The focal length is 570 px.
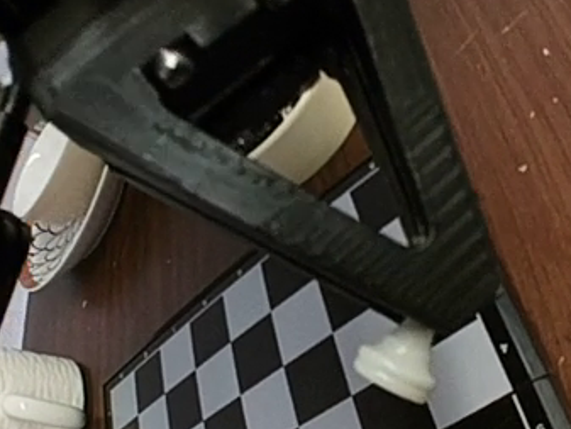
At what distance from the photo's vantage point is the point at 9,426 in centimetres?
37.3

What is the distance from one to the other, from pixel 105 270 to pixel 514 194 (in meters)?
0.366

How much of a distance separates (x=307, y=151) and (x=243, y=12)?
0.759ft

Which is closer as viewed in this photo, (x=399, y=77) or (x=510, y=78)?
(x=399, y=77)

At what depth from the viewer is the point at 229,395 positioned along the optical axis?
280 millimetres

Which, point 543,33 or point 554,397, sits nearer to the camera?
point 554,397

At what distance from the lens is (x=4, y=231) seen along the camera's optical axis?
0.107 metres

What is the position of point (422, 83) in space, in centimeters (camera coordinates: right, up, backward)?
(2.2, 2.2, -9.0)

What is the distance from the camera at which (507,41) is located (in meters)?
0.267

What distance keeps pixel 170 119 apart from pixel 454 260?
0.165 ft

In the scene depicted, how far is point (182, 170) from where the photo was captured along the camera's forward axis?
8.6 cm

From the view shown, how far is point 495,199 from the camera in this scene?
23.5 centimetres

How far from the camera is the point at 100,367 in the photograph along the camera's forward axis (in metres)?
0.426

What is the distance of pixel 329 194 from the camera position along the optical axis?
289 millimetres

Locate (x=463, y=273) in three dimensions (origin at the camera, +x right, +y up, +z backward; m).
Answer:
(0.029, -0.009, -0.089)

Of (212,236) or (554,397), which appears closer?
(554,397)

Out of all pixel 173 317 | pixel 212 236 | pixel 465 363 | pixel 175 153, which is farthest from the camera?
pixel 212 236

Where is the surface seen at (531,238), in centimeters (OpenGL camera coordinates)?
(9.8, -0.8, -21.4)

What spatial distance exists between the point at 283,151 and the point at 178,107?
220 mm

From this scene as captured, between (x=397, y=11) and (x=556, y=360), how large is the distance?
0.502ft

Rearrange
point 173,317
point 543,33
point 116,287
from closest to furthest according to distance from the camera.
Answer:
point 543,33, point 173,317, point 116,287

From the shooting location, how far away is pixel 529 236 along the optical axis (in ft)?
0.706

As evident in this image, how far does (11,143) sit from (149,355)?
0.859 feet
